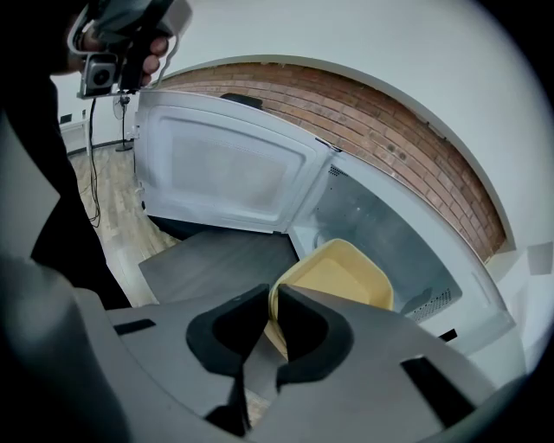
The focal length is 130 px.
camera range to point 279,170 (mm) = 236
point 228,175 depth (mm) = 215
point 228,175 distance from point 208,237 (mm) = 144
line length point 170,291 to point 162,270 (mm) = 42
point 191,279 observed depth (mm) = 192
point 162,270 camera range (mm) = 177
